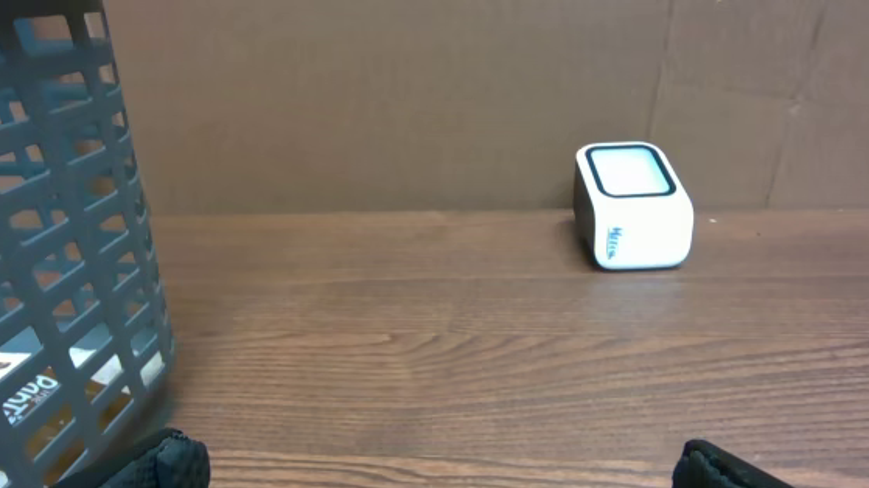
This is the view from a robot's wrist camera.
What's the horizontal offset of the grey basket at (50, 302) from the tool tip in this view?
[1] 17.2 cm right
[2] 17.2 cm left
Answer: 2
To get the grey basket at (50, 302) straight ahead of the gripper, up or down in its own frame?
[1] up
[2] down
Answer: 2
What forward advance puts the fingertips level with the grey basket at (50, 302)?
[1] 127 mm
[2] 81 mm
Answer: 1
